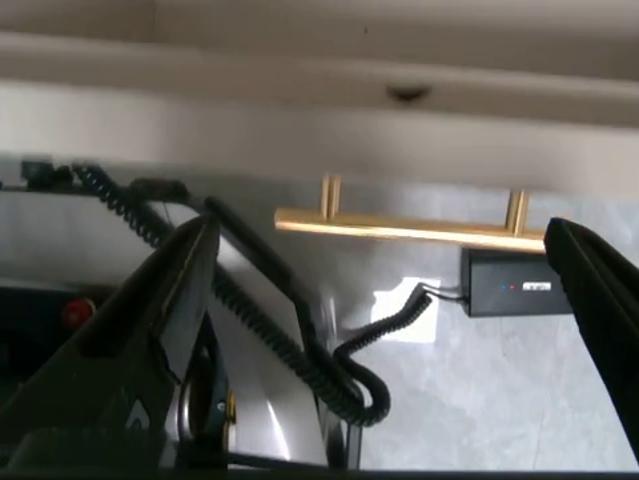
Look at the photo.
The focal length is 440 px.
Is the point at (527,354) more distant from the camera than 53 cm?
yes
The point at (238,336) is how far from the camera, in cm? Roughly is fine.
Around 47 cm.
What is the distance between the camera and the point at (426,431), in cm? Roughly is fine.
Roughly 80 cm from the viewpoint.
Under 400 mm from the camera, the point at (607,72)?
yes
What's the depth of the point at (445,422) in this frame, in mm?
It's about 793 mm away.
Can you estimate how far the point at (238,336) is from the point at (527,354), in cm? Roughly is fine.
Approximately 53 cm.
